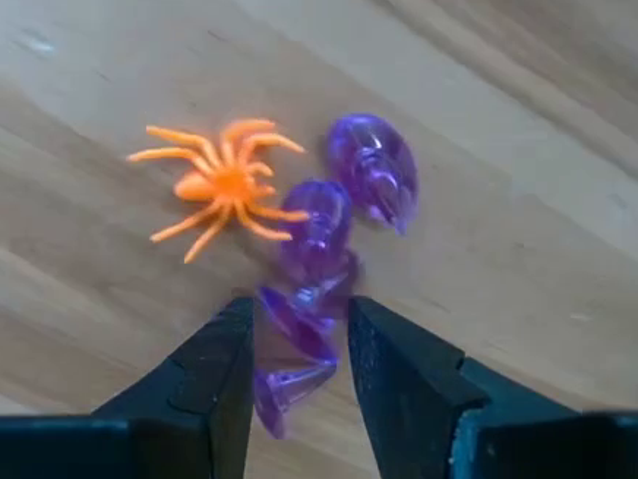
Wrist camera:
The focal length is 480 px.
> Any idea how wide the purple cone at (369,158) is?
About 1.4 cm.
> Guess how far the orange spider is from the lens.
About 9.4 cm.
